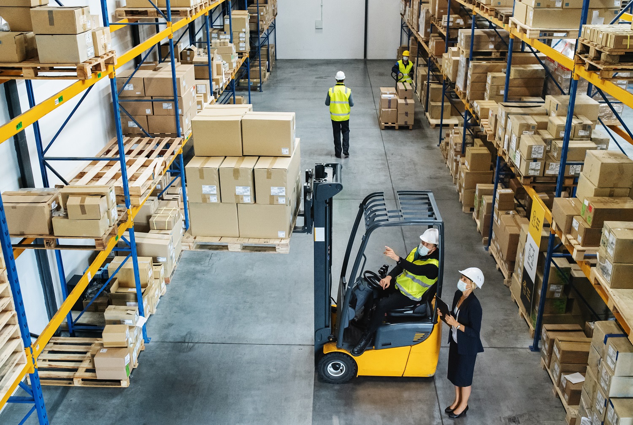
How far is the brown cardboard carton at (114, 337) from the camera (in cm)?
635.9
